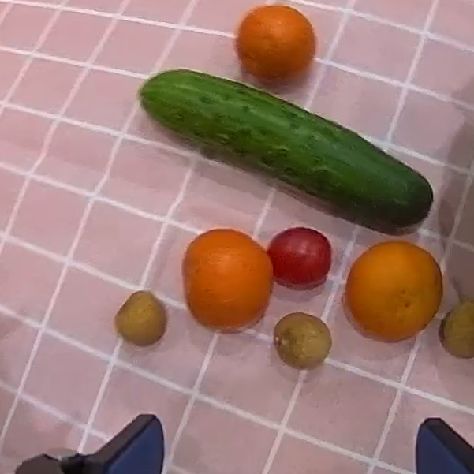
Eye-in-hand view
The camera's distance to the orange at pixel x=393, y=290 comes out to 24.8 centimeters.
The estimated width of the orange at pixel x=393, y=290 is 4.2 centimeters.
